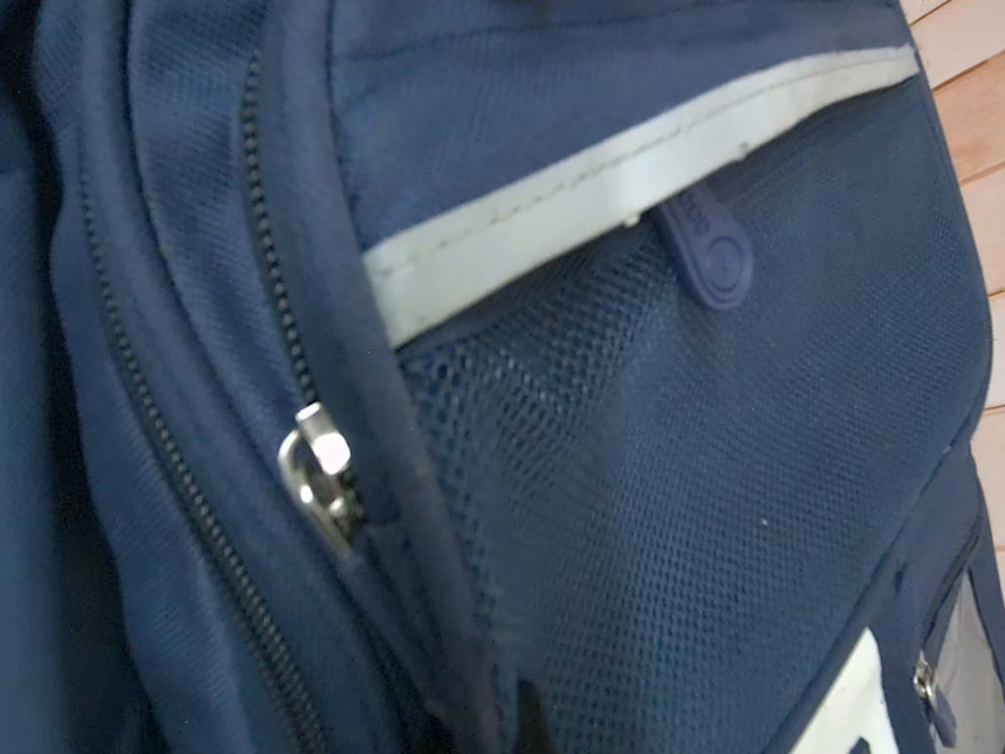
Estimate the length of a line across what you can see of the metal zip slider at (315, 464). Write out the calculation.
Actual size ≈ 1.3 cm
Endpoints: (292, 430), (359, 527)
Size in pixels = √((359 − 292)² + (527 − 430)²) = 118 px
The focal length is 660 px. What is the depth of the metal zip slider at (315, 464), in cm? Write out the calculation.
Distance from the camera = focal length × actual size / size in pixels = 660 × 1.3 / 118 = 7.3 cm
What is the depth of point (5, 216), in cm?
9.5
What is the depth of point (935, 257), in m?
0.190
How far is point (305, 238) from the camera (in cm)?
7.0
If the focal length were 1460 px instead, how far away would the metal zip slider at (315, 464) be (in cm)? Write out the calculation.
Distance from the camera = focal length × actual size / size in pixels = 1460 × 1.3 / 118 = 16.1 cm
